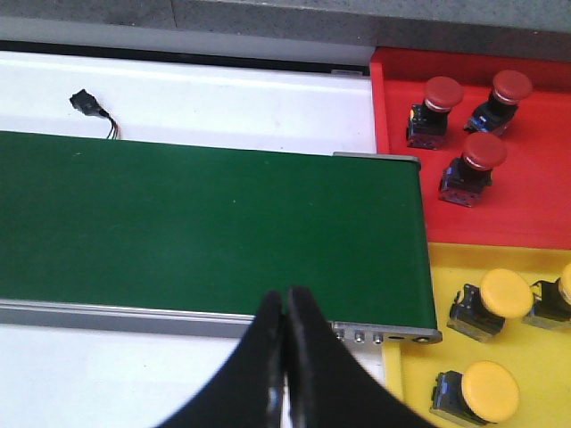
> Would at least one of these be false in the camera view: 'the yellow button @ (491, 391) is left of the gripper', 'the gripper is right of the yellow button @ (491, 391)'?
Yes.
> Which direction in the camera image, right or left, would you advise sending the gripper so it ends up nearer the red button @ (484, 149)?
Right.
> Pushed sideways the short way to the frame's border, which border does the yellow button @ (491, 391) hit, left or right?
Right.
